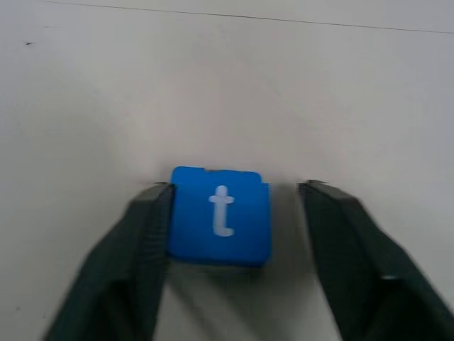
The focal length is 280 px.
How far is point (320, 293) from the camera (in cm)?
8.8
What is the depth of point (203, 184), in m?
0.100
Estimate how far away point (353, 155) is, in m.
0.116
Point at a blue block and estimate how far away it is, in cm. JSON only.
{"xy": [220, 226], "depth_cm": 9.2}
